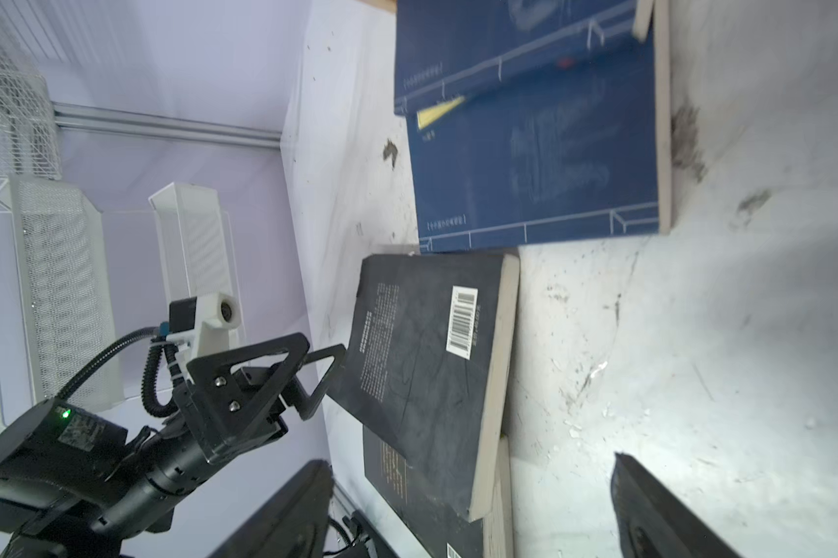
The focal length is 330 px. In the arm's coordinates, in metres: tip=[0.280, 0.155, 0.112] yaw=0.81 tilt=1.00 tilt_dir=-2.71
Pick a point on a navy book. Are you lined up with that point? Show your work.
Navy book: pixel (535, 162)
Where the gripper would land if lowered vertically: (637, 384)
Gap right in the image: about -0.051 m
Gap up in the image: about 0.096 m
Image right, in the arm's axes = (cos(yaw), sin(yaw)) = (cos(0.81), sin(0.81)) = (0.689, 0.724)
Image up, in the arm's axes = (-sin(yaw), cos(yaw)) = (-0.724, 0.689)
Move = gap right * image right + gap up * image up = -0.051 * (0.689, 0.724) + 0.096 * (-0.724, 0.689) = (-0.105, 0.029) m
Goal = tip + move = (0.280, 0.155) + (-0.105, 0.029) = (0.175, 0.184) m
Distance to move = sqrt((-0.105)^2 + 0.029^2) = 0.109 m
Lined up (within 0.02 m)? 0.109 >= 0.02, so no
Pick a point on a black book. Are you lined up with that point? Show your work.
Black book: pixel (424, 387)
Where the gripper would land if lowered vertically: (637, 384)
Gap right in the image: about -0.134 m
Gap up in the image: about -0.042 m
Image right, in the arm's axes = (cos(yaw), sin(yaw)) = (cos(0.81), sin(0.81)) = (0.689, 0.724)
Image up, in the arm's axes = (-sin(yaw), cos(yaw)) = (-0.724, 0.689)
Move = gap right * image right + gap up * image up = -0.134 * (0.689, 0.724) + (-0.042) * (-0.724, 0.689) = (-0.062, -0.126) m
Goal = tip + move = (0.280, 0.155) + (-0.062, -0.126) = (0.218, 0.029) m
Distance to move = sqrt((-0.062)^2 + (-0.126)^2) = 0.140 m
Lined up (within 0.02 m)? 0.140 >= 0.02, so no
